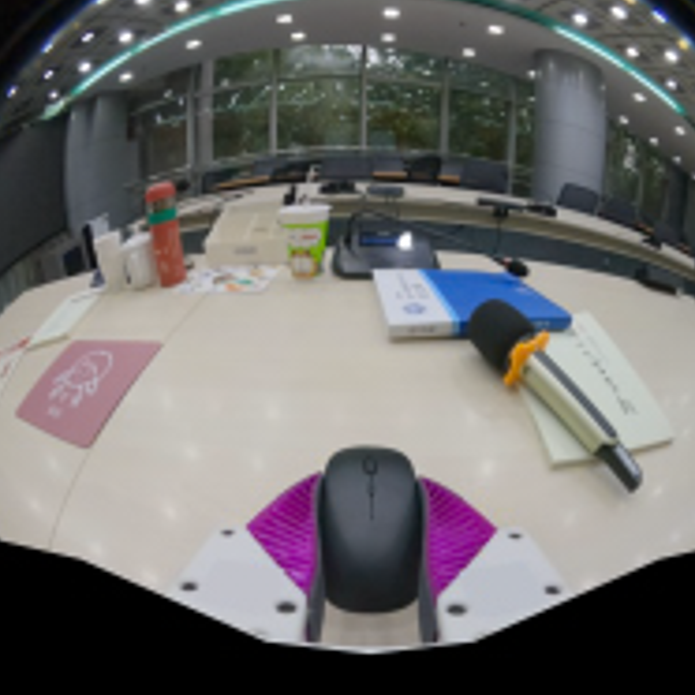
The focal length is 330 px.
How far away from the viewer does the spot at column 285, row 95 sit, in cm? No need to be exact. 390 cm
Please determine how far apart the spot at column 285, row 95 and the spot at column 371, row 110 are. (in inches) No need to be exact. 55 in
